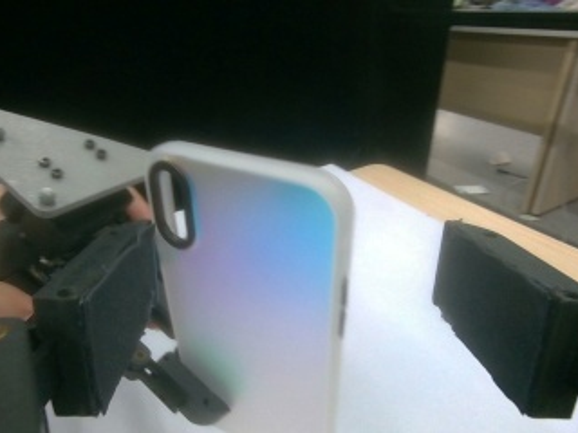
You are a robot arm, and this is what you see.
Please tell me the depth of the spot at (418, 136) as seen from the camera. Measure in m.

1.457 metres

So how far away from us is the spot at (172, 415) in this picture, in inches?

10.4 inches

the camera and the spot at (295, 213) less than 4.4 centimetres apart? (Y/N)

N

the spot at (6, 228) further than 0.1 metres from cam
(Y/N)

Y

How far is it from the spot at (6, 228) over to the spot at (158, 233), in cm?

7.5 centimetres

